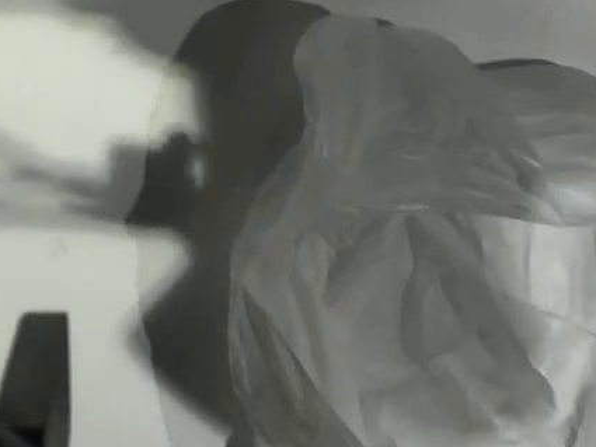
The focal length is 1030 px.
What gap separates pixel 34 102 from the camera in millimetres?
479

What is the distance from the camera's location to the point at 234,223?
52.1 cm

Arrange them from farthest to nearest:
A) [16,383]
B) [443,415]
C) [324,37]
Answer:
[443,415] > [324,37] > [16,383]

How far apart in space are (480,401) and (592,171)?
5.25 inches

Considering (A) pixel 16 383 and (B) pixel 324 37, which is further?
(B) pixel 324 37

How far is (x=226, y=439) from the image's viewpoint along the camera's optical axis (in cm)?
56.7

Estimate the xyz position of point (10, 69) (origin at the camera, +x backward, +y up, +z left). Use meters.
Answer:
(-0.472, 0.073, 0.136)

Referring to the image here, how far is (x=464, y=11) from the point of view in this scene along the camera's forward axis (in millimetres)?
498

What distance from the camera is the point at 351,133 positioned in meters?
0.426

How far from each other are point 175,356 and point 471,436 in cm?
15.6

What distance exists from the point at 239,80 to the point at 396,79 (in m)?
0.091

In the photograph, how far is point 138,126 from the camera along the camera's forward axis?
49.3 cm

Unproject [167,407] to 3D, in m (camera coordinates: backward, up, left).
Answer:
(-0.555, -0.100, 0.071)

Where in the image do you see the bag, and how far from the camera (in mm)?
(473, 300), 514 mm

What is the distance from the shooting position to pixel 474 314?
51.8 cm

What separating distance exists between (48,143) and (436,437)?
24.2 cm

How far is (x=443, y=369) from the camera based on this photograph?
51.6 cm
